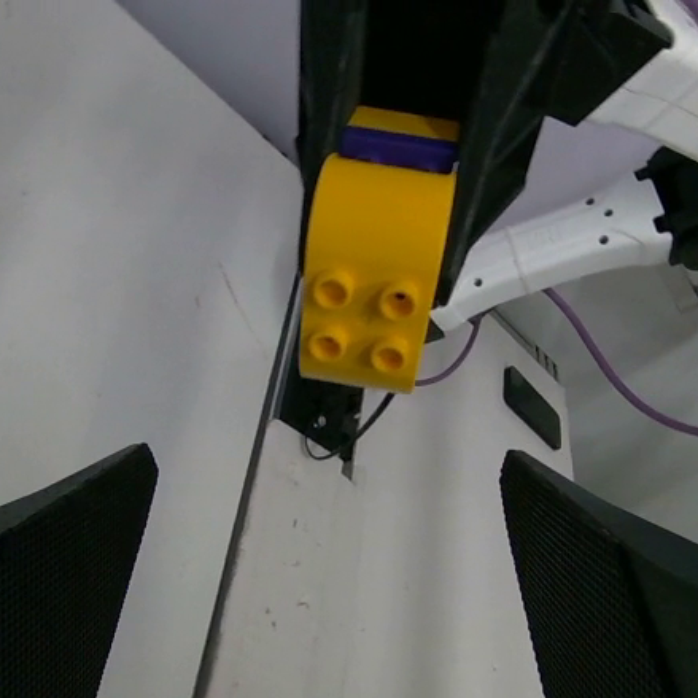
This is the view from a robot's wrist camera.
For this frame, decide whether the end effector is aligned with the blue-purple lego to within 30 millimeters. Nope
In gripper-forward terms, how far away is the blue-purple lego from the tips? (in millimeters) 67 millimeters
